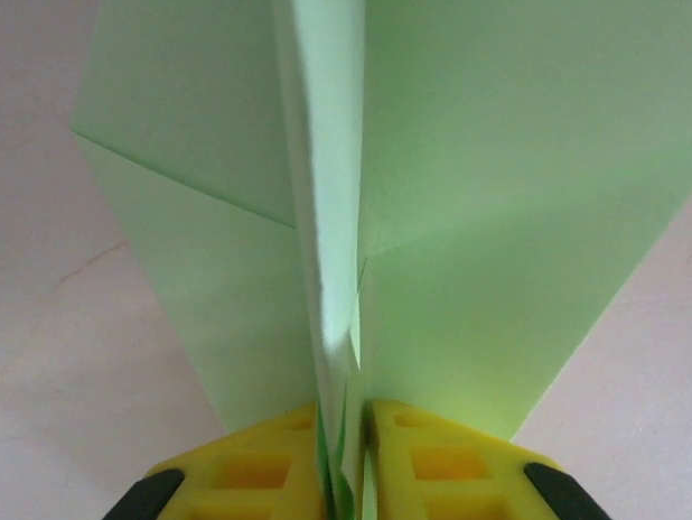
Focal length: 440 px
> For this image, determine the depth of the table at pixel x=56, y=326. Answer in m. Reply in plain English.
The distance between the lens and the table at pixel x=56, y=326 is 0.084 m.
> Along the viewing direction, how far away is the paper plane at pixel x=492, y=212? Answer in m. Reply in plain English.
From where the picture was taken, the paper plane at pixel x=492, y=212 is about 0.085 m away.
> What's the range from the camera to the spot at x=56, y=140? Answer in m. Reply in plain English.
In this image, the depth of the spot at x=56, y=140 is roughly 0.076 m.
> what depth is the spot at x=427, y=318 at
Answer in m. Reply in plain English.
The depth of the spot at x=427, y=318 is 0.089 m.
